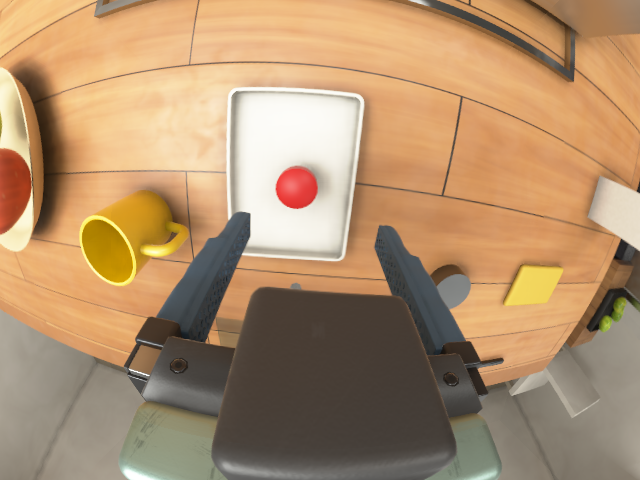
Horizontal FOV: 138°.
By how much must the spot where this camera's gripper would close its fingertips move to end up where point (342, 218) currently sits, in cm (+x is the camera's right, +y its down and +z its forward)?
(2.8, -1.7, 12.4)

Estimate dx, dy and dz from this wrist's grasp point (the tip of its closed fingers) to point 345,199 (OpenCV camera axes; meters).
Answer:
(0.031, -0.037, 0.114)

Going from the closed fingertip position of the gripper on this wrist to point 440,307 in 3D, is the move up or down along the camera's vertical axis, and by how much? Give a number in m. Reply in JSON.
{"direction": "down", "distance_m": 0.033}

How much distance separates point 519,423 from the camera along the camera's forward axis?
171.3cm

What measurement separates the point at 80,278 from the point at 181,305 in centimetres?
44.8

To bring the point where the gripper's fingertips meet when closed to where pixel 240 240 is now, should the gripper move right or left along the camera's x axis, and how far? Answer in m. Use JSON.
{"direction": "left", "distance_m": 0.040}

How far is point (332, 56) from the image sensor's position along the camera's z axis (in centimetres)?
22.0

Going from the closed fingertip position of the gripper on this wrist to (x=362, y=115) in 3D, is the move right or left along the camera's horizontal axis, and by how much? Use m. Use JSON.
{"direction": "right", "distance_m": 0.044}

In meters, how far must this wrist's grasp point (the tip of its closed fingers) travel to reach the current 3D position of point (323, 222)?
0.127

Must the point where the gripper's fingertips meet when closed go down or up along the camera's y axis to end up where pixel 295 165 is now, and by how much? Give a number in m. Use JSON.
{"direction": "up", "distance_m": 0.070}

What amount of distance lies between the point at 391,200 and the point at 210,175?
20.3 centimetres

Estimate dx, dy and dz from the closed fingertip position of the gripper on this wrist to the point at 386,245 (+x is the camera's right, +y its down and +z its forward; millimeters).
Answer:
(41, 9, -21)

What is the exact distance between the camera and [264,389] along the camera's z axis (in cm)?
3.0

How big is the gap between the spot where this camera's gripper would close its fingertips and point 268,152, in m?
0.132

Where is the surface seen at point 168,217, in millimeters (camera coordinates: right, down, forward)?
(-177, -26, 277)

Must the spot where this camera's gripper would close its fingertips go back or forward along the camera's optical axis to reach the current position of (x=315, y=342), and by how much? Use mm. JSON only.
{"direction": "back", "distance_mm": 130}

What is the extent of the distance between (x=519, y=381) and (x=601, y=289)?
955 millimetres

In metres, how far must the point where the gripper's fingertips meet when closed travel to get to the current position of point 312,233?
0.132

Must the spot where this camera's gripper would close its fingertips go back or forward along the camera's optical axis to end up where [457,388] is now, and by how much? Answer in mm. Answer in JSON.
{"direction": "back", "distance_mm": 115}

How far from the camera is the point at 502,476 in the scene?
1.248 m
